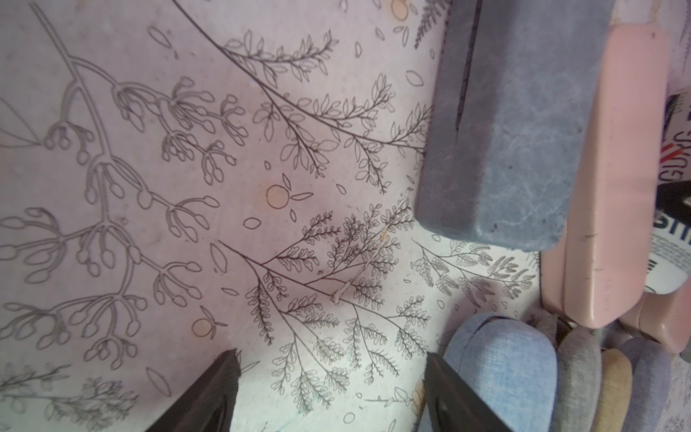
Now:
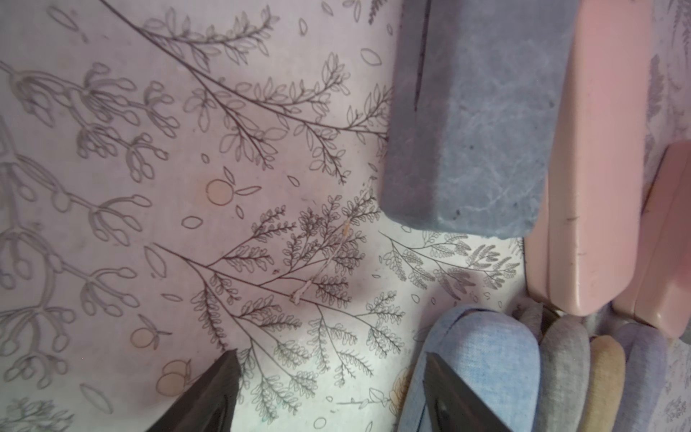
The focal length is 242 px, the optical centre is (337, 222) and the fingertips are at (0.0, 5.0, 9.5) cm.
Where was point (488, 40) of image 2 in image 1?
[530, 72]
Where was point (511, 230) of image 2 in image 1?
[539, 244]
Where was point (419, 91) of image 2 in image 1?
[461, 113]
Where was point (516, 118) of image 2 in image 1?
[549, 142]
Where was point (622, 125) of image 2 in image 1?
[639, 150]
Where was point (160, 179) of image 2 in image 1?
[228, 182]
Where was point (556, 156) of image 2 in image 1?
[580, 177]
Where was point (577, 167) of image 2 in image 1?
[597, 188]
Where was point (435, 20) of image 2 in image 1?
[480, 50]
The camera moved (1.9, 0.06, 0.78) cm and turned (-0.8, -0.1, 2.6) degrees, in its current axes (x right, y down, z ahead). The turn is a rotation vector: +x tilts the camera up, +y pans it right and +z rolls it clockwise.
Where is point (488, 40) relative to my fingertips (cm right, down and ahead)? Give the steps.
Match in image 1: (530, 72)
Lens distortion: small
Corrected for the turn = (530, 72) rotated by (0.8, 0.1, -2.6) degrees = (525, 58)
Shift in x = 525 - 488 = 37 px
Pixels from centre = 525 - 337 = 188 px
Depth = (focal length · move right - pixels from centre · move ahead) / shift = (242 · 1.9 - 188 · 0.78) / 37 = (459.8 - 146.64) / 37 = 313.16 / 37 = 8.5 cm
Right of the camera ≈ 5.3 cm
Down from the camera ≈ -6.0 cm
From the fingertips = (right, down, depth) - fingertips = (5.3, -6.0, 8.5) - (0.0, 5.0, 9.5) = (5.3, -11.0, -1.0) cm
Would closing now pinch that exact spot? no
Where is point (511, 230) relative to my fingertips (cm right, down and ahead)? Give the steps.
Match in image 1: (539, 244)
Lens distortion: small
Corrected for the turn = (539, 244) rotated by (0.8, 0.1, -2.6) degrees = (540, 231)
Shift in x = 540 - 511 = 29 px
Pixels from centre = 540 - 337 = 203 px
Depth = (focal length · move right - pixels from centre · move ahead) / shift = (242 · 1.9 - 203 · 0.78) / 29 = (459.8 - 158.34) / 29 = 301.46 / 29 = 10.4 cm
Right of the camera = (x - centre x) · depth / focal length = (511 - 337) · 10.4 / 242 = 7.5 cm
Down from the camera = (y - centre y) · depth / focal length = (230 - 222) · 10.4 / 242 = 0.3 cm
From the fingertips = (right, down, depth) - fingertips = (7.5, 0.3, 10.4) - (0.0, 5.0, 9.5) = (7.5, -4.7, 0.9) cm
Would closing now pinch that exact spot? no
